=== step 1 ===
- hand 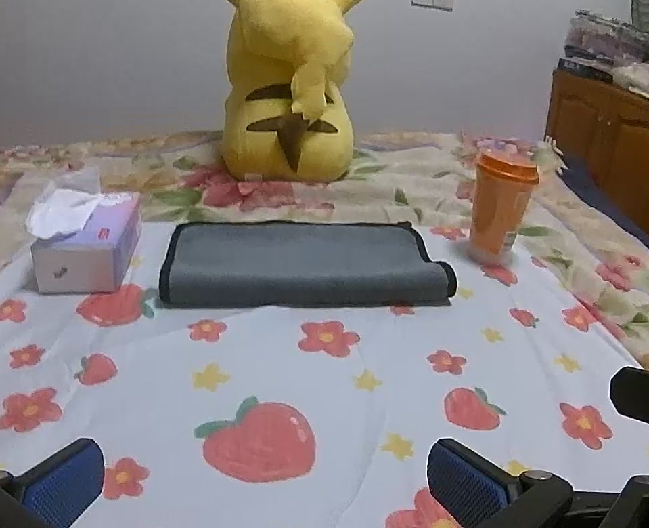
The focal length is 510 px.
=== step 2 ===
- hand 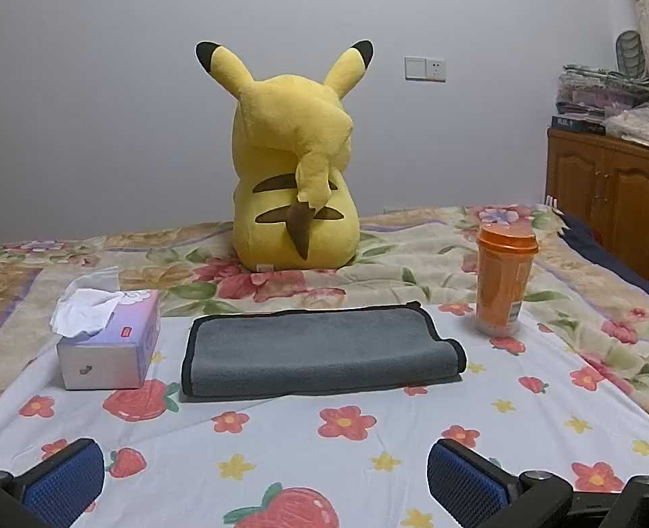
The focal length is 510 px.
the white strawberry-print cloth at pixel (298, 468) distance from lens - 39 centimeters
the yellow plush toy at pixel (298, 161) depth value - 86 centimeters
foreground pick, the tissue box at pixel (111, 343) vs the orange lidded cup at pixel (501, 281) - the tissue box
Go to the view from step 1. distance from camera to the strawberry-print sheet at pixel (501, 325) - 49 centimeters
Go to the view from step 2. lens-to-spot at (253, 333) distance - 60 centimeters
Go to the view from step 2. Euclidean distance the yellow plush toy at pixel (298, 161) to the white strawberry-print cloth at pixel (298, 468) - 59 centimeters
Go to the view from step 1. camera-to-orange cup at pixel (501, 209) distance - 58 centimeters
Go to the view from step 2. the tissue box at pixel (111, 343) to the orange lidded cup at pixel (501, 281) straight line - 46 centimeters
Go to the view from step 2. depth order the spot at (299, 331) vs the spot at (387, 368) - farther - the spot at (299, 331)
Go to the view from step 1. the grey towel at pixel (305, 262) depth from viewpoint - 53 centimeters
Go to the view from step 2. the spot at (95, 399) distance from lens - 47 centimeters
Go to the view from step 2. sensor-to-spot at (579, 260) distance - 101 centimeters
